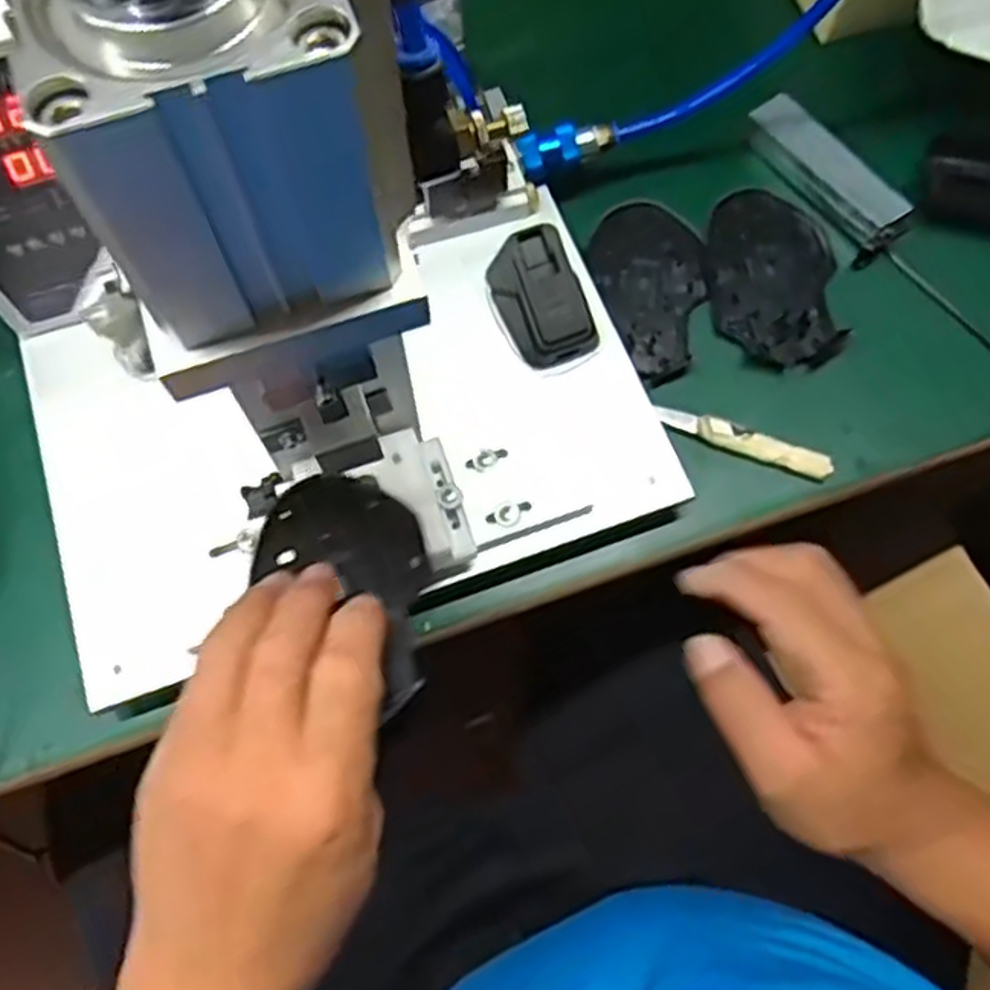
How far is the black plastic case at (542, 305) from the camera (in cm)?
48.4
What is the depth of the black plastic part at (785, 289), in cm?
53.3
